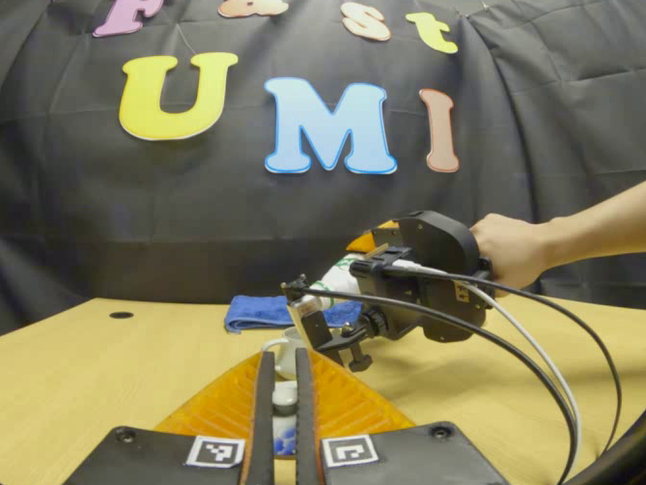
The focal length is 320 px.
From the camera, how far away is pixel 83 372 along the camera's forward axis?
289 mm

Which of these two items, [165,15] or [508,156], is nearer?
[165,15]

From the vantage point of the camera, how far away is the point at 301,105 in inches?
30.10

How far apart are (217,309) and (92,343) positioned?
0.34 m

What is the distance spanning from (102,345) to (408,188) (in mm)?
844

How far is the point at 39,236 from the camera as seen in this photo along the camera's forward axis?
1.915ft

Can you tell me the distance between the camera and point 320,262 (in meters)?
0.79

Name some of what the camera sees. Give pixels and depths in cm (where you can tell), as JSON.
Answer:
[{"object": "small white lid", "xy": [284, 400]}, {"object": "back wall", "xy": [252, 238], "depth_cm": 74.4}]

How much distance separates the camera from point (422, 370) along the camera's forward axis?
0.39 m

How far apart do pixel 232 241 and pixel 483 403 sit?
0.65 m

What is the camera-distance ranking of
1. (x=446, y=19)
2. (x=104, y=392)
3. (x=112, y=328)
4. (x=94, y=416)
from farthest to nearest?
1. (x=446, y=19)
2. (x=112, y=328)
3. (x=104, y=392)
4. (x=94, y=416)

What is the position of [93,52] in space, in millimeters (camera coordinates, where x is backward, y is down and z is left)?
(-589, -683, 708)

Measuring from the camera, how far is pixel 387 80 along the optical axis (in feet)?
2.73

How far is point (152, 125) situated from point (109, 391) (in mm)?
718

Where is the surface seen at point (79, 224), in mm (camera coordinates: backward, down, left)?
(-624, -41, 632)

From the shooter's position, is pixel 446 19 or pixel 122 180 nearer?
pixel 122 180

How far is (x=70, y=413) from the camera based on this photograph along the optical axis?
19.3 cm

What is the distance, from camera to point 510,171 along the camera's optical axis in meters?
0.92
